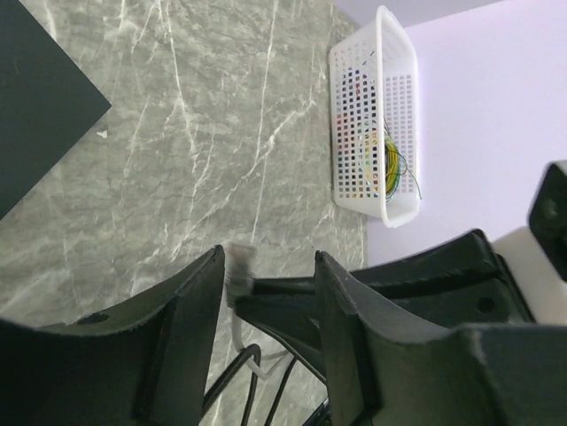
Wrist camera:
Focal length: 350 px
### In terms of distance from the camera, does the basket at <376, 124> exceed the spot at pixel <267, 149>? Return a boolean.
true

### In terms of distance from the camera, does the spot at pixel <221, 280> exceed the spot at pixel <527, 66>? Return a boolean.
false

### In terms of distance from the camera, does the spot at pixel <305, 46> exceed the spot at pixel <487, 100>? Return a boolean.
false

